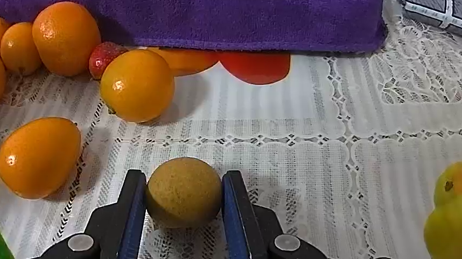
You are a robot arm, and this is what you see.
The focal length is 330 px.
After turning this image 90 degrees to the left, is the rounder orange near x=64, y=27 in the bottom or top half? bottom
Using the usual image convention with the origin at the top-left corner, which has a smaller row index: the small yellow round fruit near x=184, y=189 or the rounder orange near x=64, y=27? the rounder orange
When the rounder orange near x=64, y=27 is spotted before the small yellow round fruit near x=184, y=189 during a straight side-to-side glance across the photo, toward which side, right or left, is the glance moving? right
